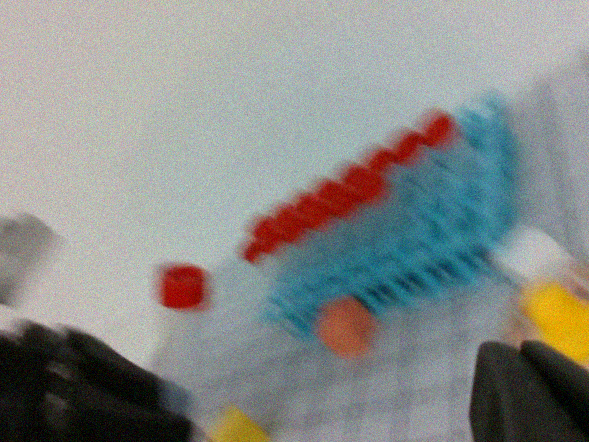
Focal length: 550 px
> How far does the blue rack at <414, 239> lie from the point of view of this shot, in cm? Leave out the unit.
44.7
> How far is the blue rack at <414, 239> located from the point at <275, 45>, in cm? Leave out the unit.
28.9
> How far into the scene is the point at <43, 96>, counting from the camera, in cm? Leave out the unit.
74.7
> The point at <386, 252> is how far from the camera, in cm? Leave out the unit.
46.4
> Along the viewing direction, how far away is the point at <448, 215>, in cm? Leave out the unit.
43.4
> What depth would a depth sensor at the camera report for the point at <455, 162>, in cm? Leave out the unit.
44.9
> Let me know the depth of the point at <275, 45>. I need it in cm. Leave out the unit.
60.9
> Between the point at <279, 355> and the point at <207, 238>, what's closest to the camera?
point at <279, 355>
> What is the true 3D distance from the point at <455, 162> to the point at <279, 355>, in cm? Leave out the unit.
25.9
